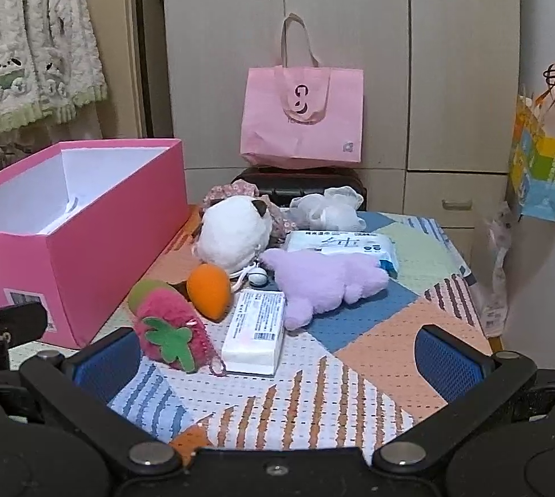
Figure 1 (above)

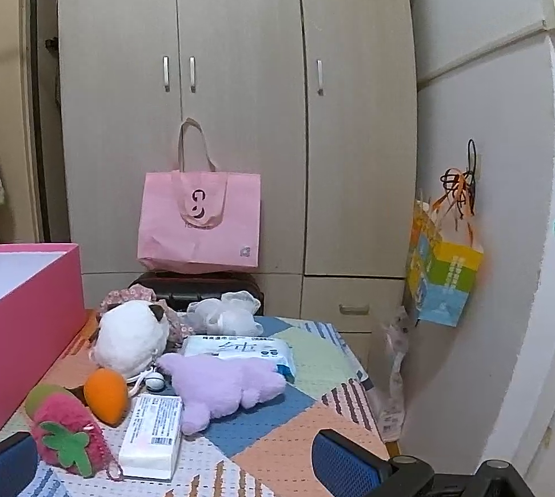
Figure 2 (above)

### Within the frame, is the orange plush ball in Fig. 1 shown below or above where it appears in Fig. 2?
above

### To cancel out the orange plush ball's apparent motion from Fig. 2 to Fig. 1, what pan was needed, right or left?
right

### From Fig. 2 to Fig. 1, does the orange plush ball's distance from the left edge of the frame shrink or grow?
grow

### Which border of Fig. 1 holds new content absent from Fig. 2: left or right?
left

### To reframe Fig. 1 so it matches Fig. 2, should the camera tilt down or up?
up

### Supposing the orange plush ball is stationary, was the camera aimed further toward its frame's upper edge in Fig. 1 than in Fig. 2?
no

